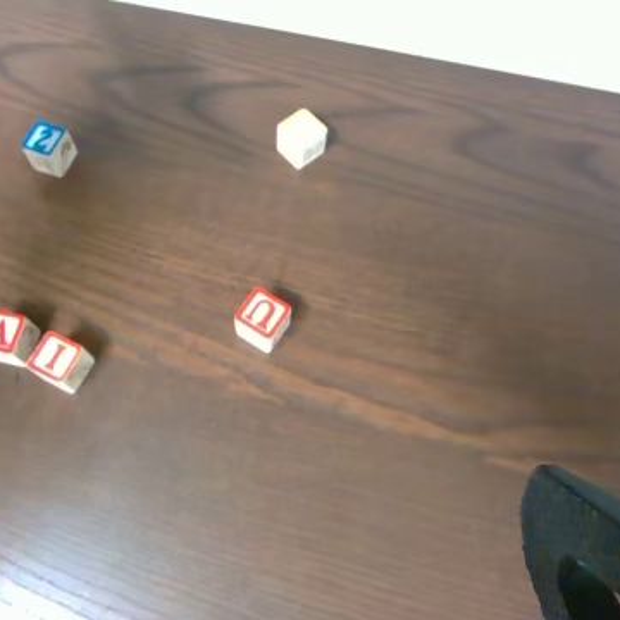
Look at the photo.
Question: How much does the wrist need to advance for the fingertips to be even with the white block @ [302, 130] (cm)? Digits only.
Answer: 39.9

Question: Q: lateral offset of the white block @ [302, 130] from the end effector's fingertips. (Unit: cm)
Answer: 4.7 right

